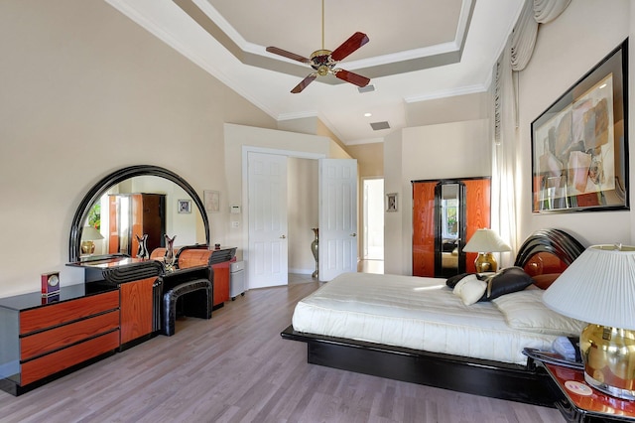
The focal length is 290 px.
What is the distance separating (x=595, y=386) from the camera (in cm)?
126

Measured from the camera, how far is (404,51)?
4.16m

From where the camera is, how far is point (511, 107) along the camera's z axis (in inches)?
125

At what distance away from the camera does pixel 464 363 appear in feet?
6.37

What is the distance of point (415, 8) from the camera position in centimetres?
329

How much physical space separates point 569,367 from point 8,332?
144 inches

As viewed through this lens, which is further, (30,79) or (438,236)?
(438,236)

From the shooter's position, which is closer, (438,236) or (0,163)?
(0,163)

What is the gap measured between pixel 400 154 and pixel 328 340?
354cm

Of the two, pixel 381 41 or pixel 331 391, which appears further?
pixel 381 41

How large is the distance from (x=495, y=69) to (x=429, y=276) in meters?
3.04

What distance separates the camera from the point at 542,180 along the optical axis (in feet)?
8.36

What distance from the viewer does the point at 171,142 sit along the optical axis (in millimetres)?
3820

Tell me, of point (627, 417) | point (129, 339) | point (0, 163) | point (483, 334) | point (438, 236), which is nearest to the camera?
point (627, 417)

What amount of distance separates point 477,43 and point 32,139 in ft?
15.9

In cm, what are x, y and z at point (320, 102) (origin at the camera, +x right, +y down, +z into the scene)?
(7, -208, 554)

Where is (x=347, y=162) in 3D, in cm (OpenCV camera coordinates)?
(62, -100, 590)

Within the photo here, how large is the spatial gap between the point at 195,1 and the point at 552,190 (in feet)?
13.0

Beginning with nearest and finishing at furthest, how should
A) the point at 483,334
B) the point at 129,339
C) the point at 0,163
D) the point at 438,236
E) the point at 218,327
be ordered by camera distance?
the point at 483,334, the point at 0,163, the point at 129,339, the point at 218,327, the point at 438,236

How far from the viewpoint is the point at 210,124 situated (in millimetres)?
4500

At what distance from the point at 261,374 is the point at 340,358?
26.6 inches

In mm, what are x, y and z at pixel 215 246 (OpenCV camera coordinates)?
(-1504, 521, 4289)

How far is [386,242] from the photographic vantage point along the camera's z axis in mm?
5227
